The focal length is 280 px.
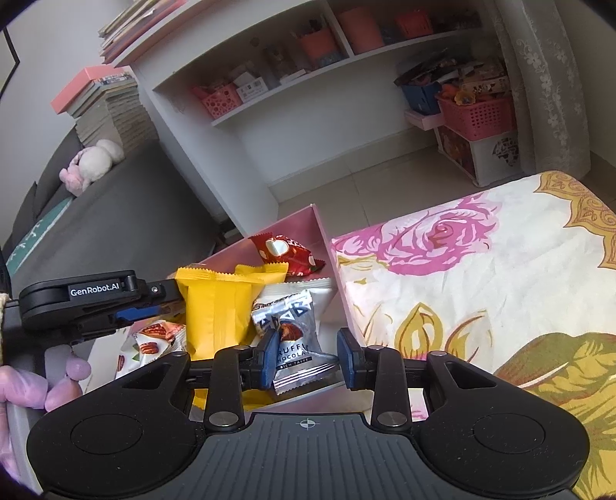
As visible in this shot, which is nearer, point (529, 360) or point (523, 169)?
point (529, 360)

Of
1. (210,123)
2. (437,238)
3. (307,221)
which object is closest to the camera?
(437,238)

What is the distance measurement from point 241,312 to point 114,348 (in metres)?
0.315

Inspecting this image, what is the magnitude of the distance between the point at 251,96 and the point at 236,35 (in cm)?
32.8

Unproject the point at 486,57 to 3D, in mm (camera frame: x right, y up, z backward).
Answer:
(498, 584, -528)

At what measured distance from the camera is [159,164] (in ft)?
2.847

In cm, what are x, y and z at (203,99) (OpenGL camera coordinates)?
(-32.4, 51.5, -74.1)

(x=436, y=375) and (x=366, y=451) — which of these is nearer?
(x=366, y=451)

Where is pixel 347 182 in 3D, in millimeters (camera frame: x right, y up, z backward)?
(149, 316, -1064)

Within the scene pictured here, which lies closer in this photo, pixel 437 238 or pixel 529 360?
pixel 529 360

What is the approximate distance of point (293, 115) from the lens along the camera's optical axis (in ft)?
3.129

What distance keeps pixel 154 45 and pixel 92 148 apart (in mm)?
365

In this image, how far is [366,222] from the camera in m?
0.853

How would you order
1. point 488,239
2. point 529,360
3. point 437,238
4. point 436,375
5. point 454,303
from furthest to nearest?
point 437,238, point 488,239, point 454,303, point 529,360, point 436,375

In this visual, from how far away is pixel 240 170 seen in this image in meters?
0.903

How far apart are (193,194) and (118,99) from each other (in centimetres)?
48.0

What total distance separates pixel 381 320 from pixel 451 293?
0.058m

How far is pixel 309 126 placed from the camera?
98.5 cm

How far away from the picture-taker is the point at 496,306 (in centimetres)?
17.0

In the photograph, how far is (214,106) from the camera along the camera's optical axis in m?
0.766

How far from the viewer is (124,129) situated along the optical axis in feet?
2.343

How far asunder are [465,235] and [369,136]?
91.6cm

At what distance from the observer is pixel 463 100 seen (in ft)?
1.836
